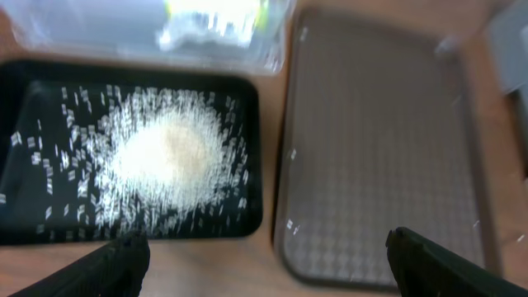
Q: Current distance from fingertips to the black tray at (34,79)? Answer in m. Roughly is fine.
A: 0.35
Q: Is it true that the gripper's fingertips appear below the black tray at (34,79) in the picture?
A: yes
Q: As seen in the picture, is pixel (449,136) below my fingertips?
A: no
